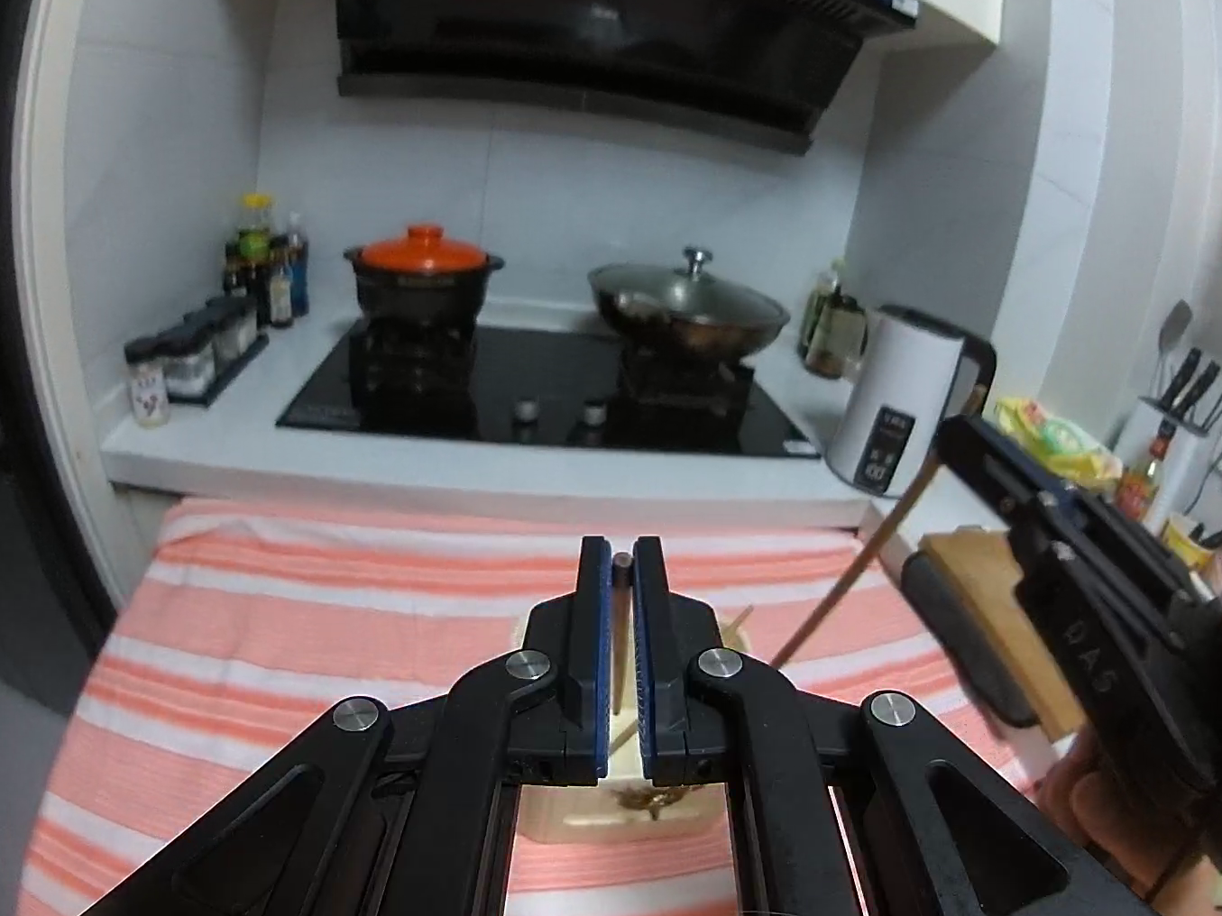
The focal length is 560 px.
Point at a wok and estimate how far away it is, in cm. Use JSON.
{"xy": [689, 316], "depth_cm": 73.6}
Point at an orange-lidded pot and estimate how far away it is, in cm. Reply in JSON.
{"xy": [423, 276], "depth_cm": 71.3}
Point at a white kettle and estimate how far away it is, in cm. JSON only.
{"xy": [901, 407], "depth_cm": 65.3}
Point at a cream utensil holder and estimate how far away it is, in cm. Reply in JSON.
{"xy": [621, 821], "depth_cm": 29.3}
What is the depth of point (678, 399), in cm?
86.3
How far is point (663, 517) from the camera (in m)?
0.64
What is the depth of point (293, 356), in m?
0.81
